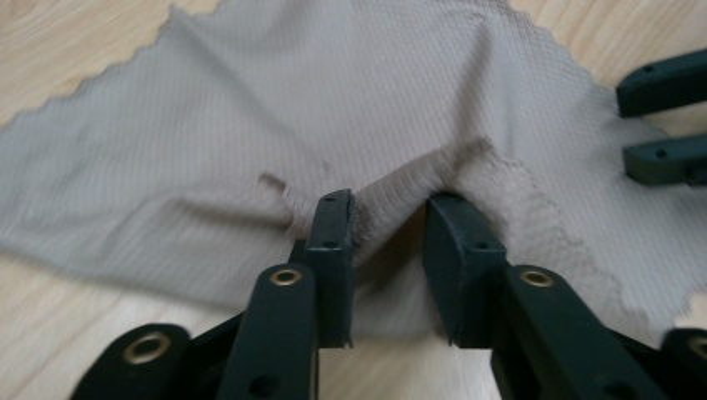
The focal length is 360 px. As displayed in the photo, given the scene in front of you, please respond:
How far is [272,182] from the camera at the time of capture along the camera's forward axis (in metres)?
0.144

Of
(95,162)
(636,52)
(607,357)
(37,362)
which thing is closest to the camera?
(607,357)

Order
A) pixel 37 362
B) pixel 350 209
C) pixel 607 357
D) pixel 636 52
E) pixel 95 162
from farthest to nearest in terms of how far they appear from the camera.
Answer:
pixel 636 52 → pixel 95 162 → pixel 37 362 → pixel 350 209 → pixel 607 357

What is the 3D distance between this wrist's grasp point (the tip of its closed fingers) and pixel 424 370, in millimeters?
53

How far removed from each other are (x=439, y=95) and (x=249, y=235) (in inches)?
4.02

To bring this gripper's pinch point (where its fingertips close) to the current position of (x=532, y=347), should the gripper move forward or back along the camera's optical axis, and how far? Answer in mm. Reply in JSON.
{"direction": "back", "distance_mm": 58}

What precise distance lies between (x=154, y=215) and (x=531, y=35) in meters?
0.188

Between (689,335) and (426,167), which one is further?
(426,167)

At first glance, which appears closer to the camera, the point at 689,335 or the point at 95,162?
the point at 689,335

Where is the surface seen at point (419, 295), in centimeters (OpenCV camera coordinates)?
(2.0, 2.9, 11.2)

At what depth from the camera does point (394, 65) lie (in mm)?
168

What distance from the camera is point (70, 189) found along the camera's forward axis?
143 mm

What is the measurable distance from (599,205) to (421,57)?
0.327ft

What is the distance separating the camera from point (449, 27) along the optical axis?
0.581 feet

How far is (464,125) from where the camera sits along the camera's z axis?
0.156 m

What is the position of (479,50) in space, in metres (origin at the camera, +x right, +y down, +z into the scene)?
(0.060, -0.071, 0.172)

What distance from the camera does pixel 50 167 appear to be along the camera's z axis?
146mm

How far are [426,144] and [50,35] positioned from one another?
0.184 meters

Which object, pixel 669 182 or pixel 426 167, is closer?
pixel 426 167

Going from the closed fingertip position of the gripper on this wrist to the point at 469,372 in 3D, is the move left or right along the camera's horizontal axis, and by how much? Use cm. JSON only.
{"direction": "right", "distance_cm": 2.9}

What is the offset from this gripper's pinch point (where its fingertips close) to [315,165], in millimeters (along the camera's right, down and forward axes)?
(-25, -22, 35)

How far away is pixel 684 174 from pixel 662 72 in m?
0.041

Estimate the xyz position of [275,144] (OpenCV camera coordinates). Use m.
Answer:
(-0.033, -0.024, 0.152)

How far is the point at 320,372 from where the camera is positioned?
0.121m

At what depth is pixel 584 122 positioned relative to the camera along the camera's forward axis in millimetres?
158

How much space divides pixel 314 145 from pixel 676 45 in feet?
0.599

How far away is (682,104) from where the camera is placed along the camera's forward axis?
0.478ft
